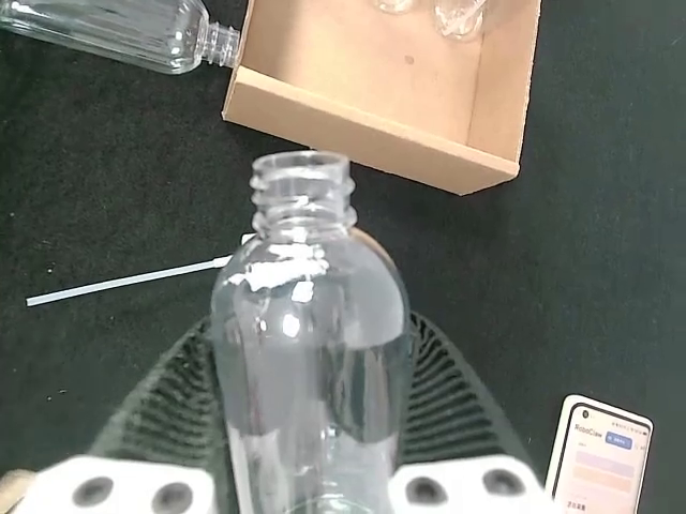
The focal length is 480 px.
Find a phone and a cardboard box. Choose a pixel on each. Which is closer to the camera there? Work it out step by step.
Phone: at (599, 455), depth ≈ 31.3 cm
Cardboard box: at (364, 135), depth ≈ 23.4 cm
Compare the depths: 23.4 < 31.3
Closer to the camera: cardboard box
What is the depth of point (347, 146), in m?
0.253
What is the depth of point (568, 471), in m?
0.304
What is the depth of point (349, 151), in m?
0.262
